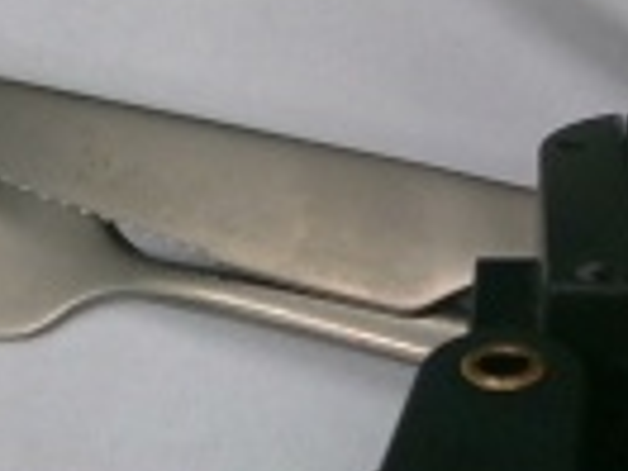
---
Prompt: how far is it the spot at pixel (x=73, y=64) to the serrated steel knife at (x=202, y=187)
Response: Around 3.3 cm.

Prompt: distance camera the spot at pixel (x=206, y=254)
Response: Approximately 13.7 cm.

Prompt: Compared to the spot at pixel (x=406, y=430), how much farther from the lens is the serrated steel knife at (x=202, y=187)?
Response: 7.4 cm.

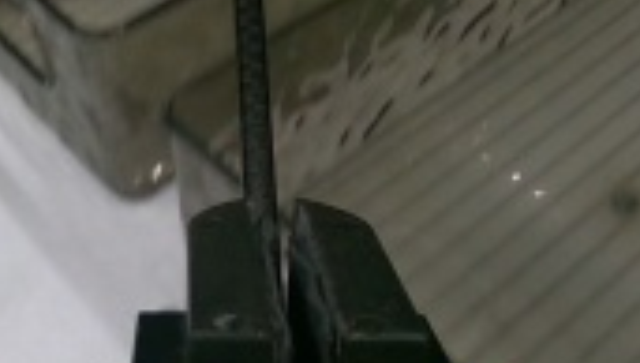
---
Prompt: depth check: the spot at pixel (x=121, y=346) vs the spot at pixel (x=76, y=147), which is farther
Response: The spot at pixel (x=76, y=147) is further.

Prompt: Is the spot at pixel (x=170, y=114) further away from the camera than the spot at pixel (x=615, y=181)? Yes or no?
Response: No

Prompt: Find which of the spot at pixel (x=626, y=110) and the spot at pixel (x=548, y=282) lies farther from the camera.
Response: The spot at pixel (x=626, y=110), it's more distant.

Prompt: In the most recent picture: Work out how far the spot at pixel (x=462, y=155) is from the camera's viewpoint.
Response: 29.7 cm from the camera.

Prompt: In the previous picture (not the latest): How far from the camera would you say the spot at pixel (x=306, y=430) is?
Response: That's 13.0 cm.

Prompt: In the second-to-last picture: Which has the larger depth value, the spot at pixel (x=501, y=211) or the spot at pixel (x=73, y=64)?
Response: I'd go with the spot at pixel (x=73, y=64).

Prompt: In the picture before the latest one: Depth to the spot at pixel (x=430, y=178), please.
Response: Estimated at 13.4 cm.

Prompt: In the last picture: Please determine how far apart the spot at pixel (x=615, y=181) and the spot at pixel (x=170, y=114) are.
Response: Roughly 16.6 cm.

